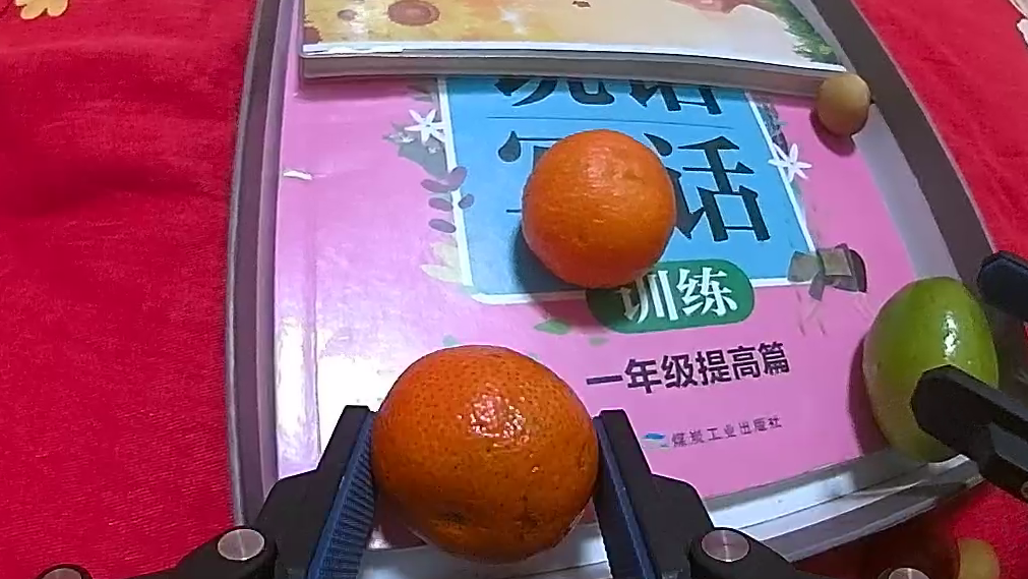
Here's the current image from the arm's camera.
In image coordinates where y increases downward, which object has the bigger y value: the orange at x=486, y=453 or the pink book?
the orange
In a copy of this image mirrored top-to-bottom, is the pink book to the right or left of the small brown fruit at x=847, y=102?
left
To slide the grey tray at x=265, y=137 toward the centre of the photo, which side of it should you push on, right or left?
left
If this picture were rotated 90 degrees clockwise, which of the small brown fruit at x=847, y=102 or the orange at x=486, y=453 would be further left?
the orange
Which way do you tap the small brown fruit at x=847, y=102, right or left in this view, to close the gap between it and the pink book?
left
